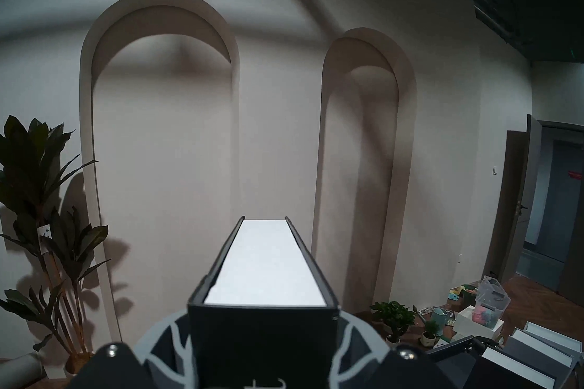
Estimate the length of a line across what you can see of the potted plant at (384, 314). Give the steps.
True span ~ 31.8 cm
Opposite edges: (372, 305), (406, 331)
Span in pixels = sqrt((406 - 372)**2 + (331 - 305)**2) = 43 px
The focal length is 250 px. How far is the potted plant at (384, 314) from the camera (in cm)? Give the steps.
Distance from the camera = focal length * true span / span in pixels = 250 * 31.8 / 43 = 184.9 cm
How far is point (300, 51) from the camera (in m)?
1.336
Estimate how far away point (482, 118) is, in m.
2.216
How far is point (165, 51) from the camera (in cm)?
129.2
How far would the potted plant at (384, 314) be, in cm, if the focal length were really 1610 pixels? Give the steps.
Distance from the camera = focal length * true span / span in pixels = 1610 * 31.8 / 43 = 1190.7 cm
